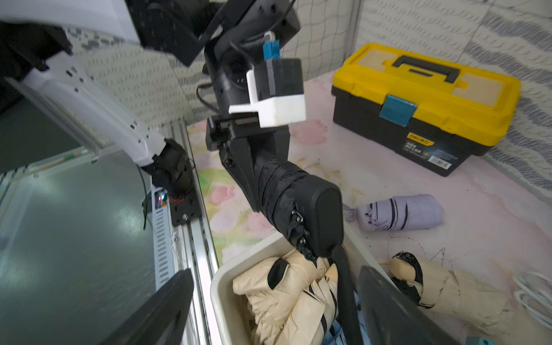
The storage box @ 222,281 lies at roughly 26.9 cm from the camera.
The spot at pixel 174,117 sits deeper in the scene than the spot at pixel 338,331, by 43.8 cm.
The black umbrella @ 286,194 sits 15.3 cm from the camera.
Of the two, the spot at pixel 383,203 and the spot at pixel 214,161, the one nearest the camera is the spot at pixel 383,203.
